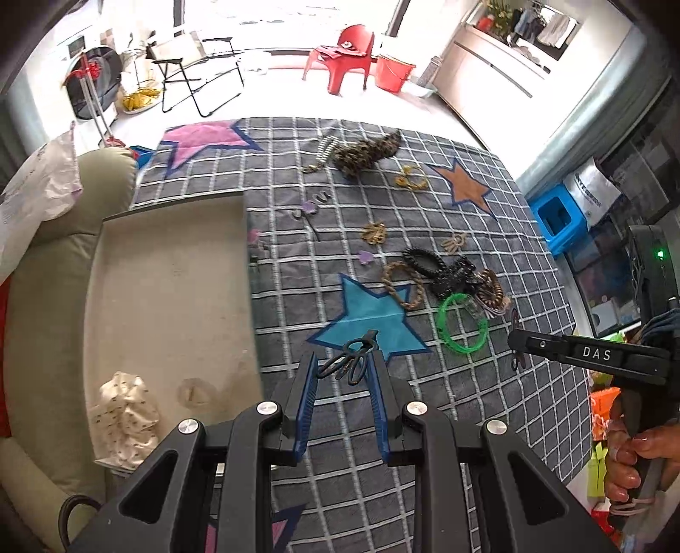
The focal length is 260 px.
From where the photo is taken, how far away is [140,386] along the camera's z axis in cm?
18.2

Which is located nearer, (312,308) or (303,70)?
(312,308)

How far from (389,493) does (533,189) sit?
1.574 meters

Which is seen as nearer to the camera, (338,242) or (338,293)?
(338,293)

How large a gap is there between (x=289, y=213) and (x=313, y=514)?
1.153 ft

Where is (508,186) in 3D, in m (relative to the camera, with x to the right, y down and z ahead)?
(0.389, -0.246, 0.490)

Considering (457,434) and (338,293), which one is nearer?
(457,434)

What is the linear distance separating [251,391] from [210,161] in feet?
1.104

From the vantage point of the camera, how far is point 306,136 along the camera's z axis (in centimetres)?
39.6

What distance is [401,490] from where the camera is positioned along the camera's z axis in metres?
0.220

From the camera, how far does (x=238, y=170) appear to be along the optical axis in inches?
13.22

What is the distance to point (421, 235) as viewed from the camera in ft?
1.164

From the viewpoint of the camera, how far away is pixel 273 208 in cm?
32.0

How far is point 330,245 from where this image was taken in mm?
316

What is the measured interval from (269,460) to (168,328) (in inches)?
9.28

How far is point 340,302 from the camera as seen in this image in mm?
290

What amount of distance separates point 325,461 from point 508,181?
65.8 centimetres

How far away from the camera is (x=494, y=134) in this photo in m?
1.439

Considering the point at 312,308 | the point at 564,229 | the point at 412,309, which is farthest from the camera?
the point at 564,229

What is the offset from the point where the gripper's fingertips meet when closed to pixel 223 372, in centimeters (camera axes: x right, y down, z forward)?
(-11.7, 4.6, 10.0)

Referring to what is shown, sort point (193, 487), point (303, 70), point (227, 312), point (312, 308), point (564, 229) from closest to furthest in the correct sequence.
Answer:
point (193, 487) < point (227, 312) < point (312, 308) < point (564, 229) < point (303, 70)

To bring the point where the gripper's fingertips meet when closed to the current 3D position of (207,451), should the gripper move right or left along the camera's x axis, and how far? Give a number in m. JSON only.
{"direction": "left", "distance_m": 0.039}

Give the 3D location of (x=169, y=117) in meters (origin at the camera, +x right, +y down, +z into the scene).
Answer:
(-1.108, -1.105, 1.122)

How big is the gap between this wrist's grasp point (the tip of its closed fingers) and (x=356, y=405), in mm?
146

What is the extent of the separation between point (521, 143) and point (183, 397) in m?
2.023

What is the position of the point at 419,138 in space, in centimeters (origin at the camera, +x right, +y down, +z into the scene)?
(16.1, -31.9, 46.7)

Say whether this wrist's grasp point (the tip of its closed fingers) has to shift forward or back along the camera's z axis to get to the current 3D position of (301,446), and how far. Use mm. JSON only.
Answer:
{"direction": "back", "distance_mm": 64}
